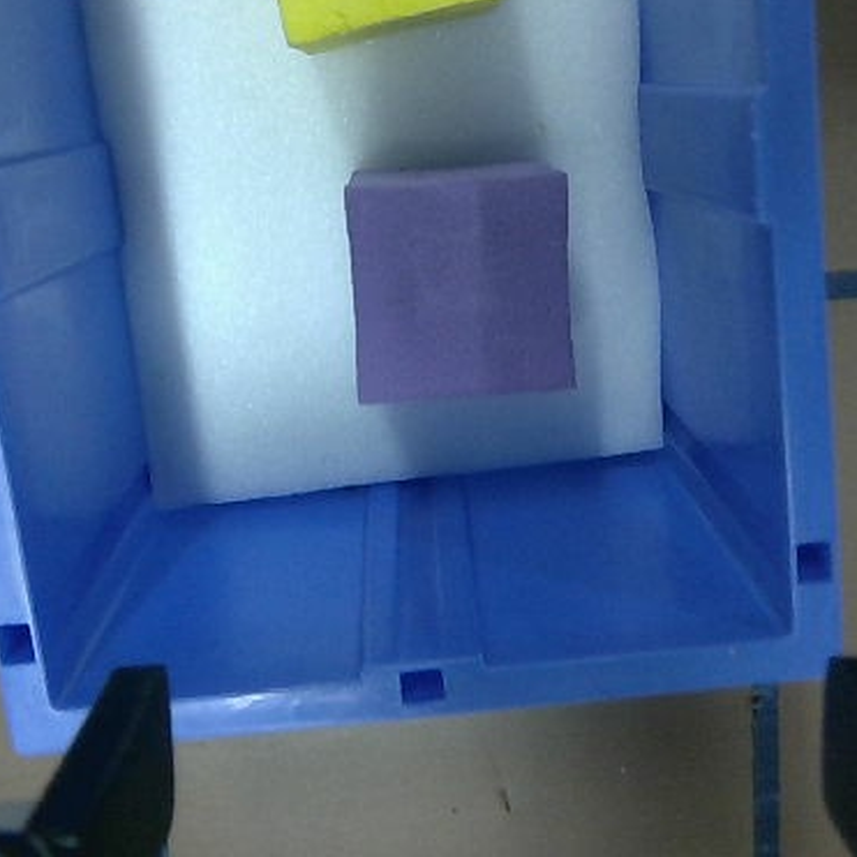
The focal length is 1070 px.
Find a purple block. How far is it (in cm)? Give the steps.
Pixel: (463, 315)
Edges: (354, 290), (569, 278)
Size in the image = √((569 − 354)² + (290 − 278)²) = 215 px
Actual size ≈ 5.3 cm
Distance = focal length × actual size / size in the image = 1070 × 5.3 / 215 = 26.4 cm
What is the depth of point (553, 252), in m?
0.262
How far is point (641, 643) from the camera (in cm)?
24.8
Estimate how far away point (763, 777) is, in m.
0.345
